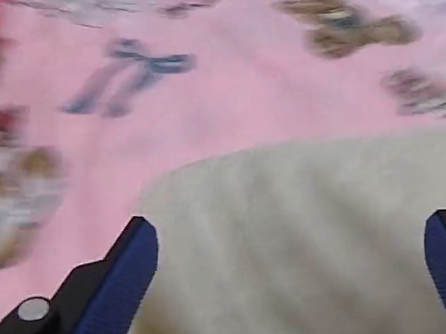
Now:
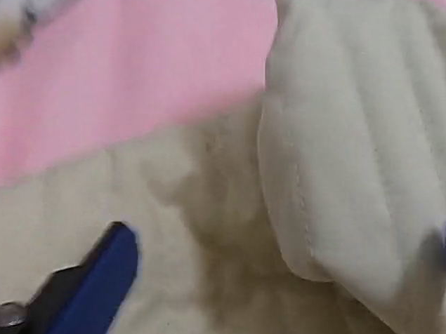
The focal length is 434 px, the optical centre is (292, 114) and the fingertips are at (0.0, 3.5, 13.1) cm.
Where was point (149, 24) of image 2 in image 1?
[101, 212]
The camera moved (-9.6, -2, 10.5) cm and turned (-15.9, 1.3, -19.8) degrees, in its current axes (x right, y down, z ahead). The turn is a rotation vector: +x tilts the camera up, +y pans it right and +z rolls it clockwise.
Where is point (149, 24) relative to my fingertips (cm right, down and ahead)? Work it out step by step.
Same point in image 1: (101, 212)
Lens distortion: too large to triangulate
Estimated depth ≈ 23.7 cm
Right of the camera ≈ -8.2 cm
Down from the camera ≈ -5.2 cm
Offset = (right, down, depth) - fingertips = (-8.2, -5.2, 23.7) - (0.0, 3.5, 13.1) = (-8.2, -8.7, 10.6) cm
Is that point where the fingertips would close? no
